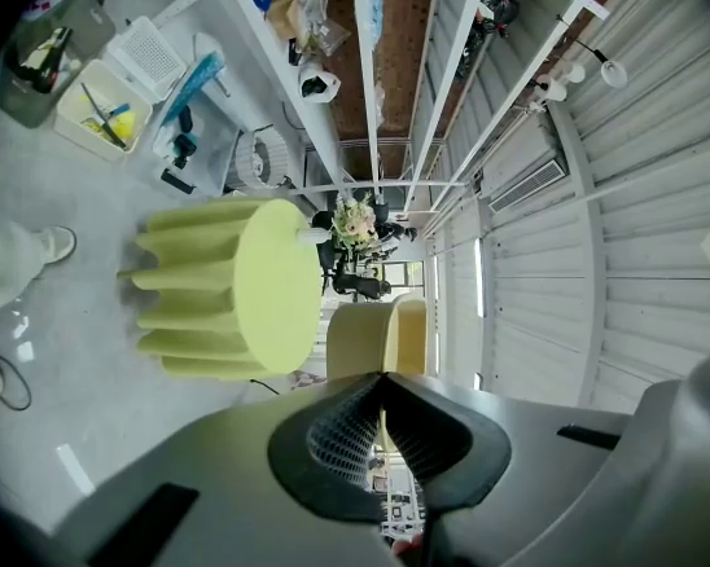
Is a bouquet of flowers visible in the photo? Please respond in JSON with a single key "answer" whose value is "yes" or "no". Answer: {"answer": "yes"}
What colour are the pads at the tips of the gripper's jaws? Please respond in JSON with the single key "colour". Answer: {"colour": "black"}
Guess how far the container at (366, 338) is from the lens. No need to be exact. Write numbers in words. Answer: twelve centimetres
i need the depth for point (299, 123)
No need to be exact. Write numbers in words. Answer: one hundred eighty-two centimetres
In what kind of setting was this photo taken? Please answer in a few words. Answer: An indoor workshop or storage-like space
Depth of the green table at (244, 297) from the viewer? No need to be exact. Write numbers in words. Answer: forty-seven centimetres
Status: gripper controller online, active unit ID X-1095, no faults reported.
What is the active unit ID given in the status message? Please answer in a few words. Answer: X-1095
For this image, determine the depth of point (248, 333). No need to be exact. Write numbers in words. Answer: forty-eight centimetres
